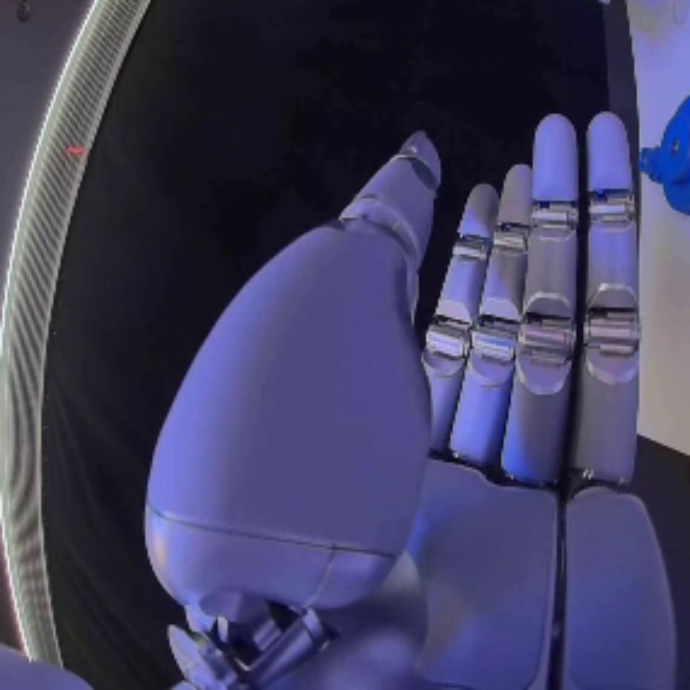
**Tell me the distance between the camera and point (x=315, y=83).**
605 mm or so.

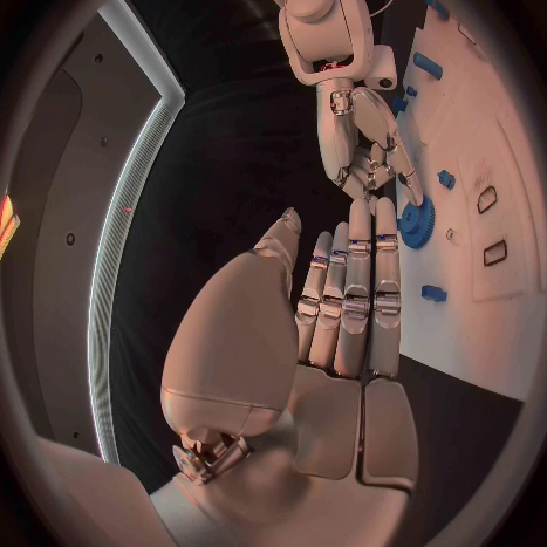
**Tell me the distance between the camera and point (x=220, y=211).**
673 mm or so.

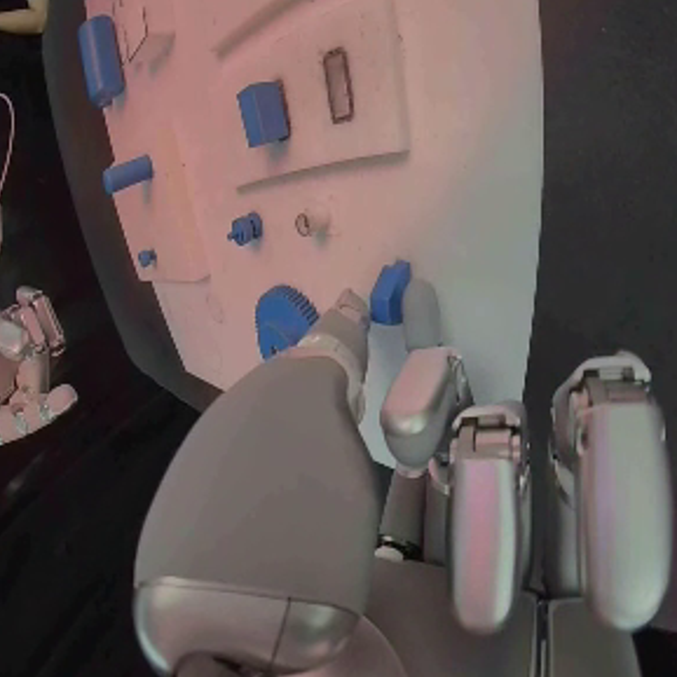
**Tell me the distance between the camera and point (x=169, y=151).**
209 mm or so.

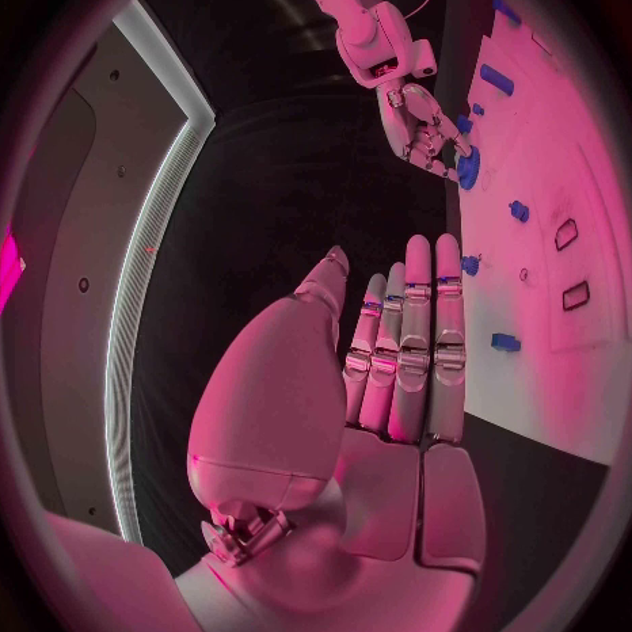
**Tell me the distance between the camera and point (x=368, y=275).**
587 mm or so.

